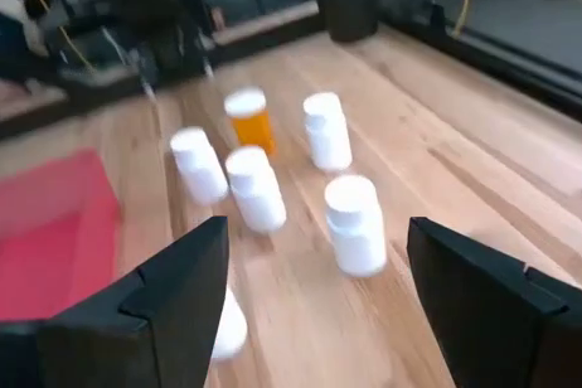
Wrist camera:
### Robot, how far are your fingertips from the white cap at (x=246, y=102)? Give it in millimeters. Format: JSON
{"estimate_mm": 351}

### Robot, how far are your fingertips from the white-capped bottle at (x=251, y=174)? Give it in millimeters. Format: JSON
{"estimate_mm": 230}

